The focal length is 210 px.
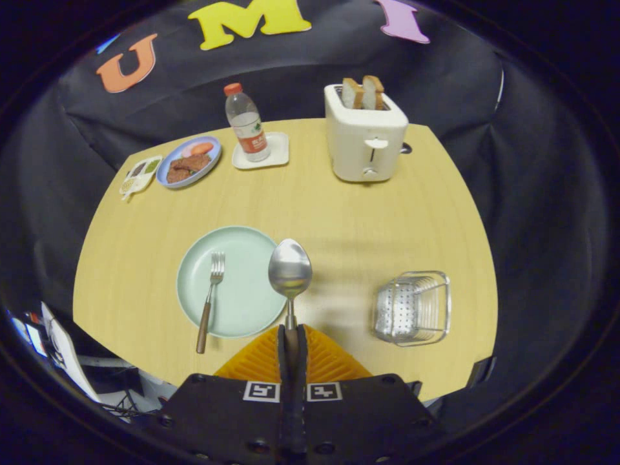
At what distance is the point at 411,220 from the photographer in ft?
1.203

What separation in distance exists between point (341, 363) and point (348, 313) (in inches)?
8.65

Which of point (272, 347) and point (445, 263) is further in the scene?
point (445, 263)

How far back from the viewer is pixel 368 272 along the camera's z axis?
12.79 inches

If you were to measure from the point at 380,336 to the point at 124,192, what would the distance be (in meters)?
0.766

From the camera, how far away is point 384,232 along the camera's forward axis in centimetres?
35.9

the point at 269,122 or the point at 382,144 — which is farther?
the point at 269,122

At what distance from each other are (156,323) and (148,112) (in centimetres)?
81.7

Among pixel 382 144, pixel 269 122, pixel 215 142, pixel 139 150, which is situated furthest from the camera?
pixel 139 150

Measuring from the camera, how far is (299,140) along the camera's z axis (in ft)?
1.614

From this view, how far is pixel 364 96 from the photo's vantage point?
281 mm

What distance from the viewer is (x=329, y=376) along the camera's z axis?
0.244ft

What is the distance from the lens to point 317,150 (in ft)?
1.540

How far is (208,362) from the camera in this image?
250 millimetres

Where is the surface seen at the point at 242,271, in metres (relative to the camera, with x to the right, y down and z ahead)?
(-0.112, 0.075, 0.331)

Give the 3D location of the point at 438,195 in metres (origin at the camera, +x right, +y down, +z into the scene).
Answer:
(0.286, -0.094, 0.389)

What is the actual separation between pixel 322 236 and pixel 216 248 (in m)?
0.192

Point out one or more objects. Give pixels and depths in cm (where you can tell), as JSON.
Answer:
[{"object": "metal spoon", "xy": [289, 271]}, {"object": "pale green plate", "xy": [245, 304], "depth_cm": 30.2}, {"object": "fork", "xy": [210, 301], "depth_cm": 28.3}, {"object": "water bottle", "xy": [247, 123]}, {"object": "white toaster", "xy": [365, 135], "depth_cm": 28.2}, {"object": "small sauce dish", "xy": [141, 175], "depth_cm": 46.1}]
